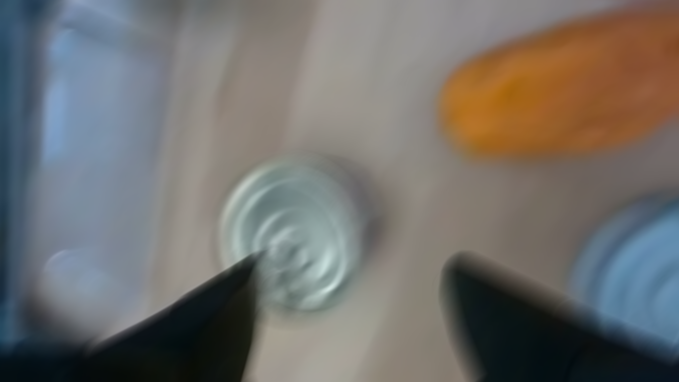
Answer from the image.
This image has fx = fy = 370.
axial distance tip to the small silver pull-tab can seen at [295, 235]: 3.0 in
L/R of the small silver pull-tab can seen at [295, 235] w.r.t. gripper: Left
